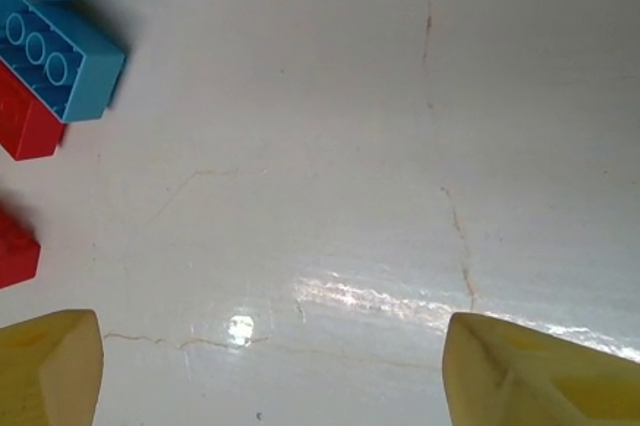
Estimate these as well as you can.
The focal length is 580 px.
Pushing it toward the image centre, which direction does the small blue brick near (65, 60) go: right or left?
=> right
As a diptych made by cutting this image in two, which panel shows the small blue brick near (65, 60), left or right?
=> left
